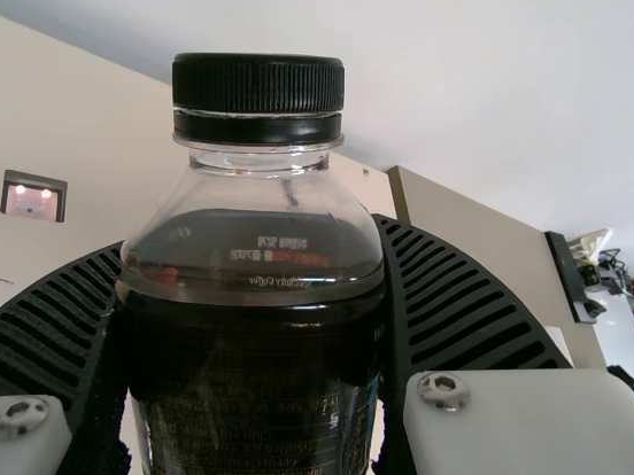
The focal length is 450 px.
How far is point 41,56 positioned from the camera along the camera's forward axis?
1.746ft

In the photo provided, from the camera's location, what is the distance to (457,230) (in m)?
1.134

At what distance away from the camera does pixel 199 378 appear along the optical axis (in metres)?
0.087

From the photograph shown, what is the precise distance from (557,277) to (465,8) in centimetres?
121.4

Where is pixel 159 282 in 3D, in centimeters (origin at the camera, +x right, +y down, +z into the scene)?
(-3.2, 0.9, 8.8)

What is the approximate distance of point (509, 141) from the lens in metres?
1.014

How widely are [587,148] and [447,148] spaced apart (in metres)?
0.364

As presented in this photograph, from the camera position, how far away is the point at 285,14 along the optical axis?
0.626 m

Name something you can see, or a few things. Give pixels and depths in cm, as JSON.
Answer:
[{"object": "bottle", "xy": [258, 367], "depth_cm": 8.6}]

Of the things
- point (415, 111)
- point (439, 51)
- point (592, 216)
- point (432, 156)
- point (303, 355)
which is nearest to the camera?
point (303, 355)

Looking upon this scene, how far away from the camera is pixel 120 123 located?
1.914 feet

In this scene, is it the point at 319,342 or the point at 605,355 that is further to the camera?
the point at 605,355

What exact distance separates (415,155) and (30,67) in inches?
30.00

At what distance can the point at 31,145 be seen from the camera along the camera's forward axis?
492mm

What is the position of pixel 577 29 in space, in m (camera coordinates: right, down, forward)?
(0.404, -0.324, 0.696)

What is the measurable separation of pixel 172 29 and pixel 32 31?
17.8 centimetres

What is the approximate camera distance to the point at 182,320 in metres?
0.084

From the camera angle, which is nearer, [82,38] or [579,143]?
[82,38]
